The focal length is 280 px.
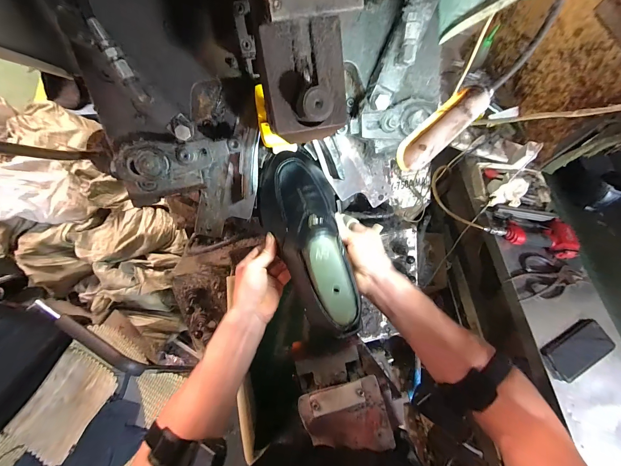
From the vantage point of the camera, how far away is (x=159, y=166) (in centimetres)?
33.8

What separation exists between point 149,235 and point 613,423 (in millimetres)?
1776

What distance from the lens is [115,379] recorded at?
3.399ft

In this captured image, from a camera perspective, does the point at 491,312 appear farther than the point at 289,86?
Yes

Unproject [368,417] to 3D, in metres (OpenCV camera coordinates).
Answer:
(0.093, 0.297, 0.445)

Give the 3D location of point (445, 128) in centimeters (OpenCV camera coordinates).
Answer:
(9.9, -7.7, 20.2)

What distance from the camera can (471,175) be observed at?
910 mm

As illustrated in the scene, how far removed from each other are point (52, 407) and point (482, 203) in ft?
5.472

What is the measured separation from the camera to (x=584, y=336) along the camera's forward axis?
2.378 feet

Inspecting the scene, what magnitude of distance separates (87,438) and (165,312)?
2.074 ft

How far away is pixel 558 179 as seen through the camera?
0.949 m

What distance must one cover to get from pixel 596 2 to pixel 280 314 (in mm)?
1126

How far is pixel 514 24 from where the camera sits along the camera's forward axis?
92.9 cm

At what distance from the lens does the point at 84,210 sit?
1.807 metres

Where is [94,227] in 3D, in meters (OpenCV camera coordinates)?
(-1.429, -0.038, 1.825)

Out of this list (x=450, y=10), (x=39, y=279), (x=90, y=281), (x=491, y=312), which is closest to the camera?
(x=450, y=10)

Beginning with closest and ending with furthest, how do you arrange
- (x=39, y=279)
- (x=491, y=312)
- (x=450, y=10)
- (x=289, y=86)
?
(x=289, y=86), (x=450, y=10), (x=491, y=312), (x=39, y=279)

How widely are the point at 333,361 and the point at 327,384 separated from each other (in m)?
0.035

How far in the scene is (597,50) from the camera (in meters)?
0.704

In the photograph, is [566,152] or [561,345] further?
[566,152]

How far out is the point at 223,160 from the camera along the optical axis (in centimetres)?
43.1

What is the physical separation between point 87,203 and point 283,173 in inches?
78.19

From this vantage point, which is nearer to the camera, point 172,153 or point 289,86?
point 289,86
